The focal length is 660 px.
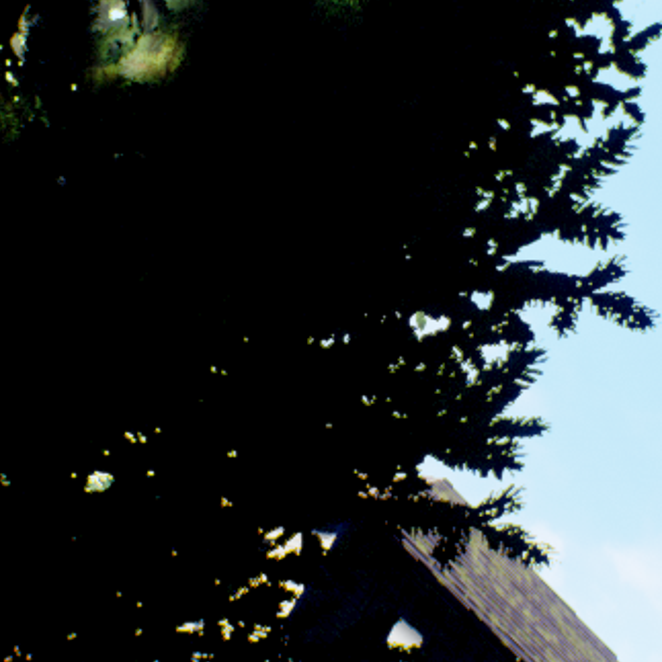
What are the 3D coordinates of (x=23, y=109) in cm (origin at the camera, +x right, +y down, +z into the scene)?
(-84, -61, 182)

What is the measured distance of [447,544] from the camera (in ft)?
4.83

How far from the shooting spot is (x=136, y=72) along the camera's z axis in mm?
1391

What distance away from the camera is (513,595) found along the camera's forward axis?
17.9 m

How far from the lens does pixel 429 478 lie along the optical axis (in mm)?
21293

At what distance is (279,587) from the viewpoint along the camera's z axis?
1.60 metres

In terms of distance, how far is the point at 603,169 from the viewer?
1544 millimetres

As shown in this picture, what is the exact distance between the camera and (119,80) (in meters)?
1.41

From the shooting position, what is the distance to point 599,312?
1632 mm

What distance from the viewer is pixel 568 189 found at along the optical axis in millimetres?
1568
